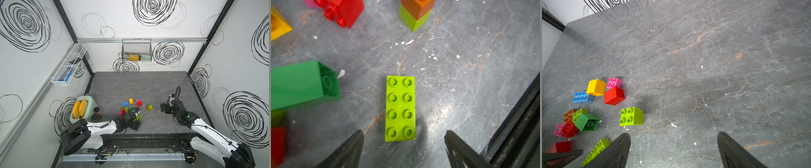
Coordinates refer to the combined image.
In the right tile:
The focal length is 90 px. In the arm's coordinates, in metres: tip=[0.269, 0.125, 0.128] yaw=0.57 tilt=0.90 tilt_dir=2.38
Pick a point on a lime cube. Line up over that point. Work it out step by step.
Lime cube: at (631, 116)
Spot straight below the gripper: (690, 131)
Gap right in the image ~ -0.108 m
Gap up in the image ~ 0.026 m
Image right, in the arm's axes = (cos(yaw), sin(yaw)) = (cos(0.57), sin(0.57)) = (0.842, 0.540)
Image up, in the arm's axes = (-sin(yaw), cos(yaw)) = (-0.540, 0.842)
Move = gap right * image right + gap up * image up = -0.108 * (0.842, 0.540) + 0.026 * (-0.540, 0.842) = (-0.105, -0.036) m
New position = tip + move = (0.269, 0.125) + (-0.105, -0.036) = (0.164, 0.089) m
Distance to move = sqrt((-0.105)**2 + (-0.036)**2) = 0.111 m
Lined up to begin with (within 0.02 m)? 0.111 >= 0.02, so no
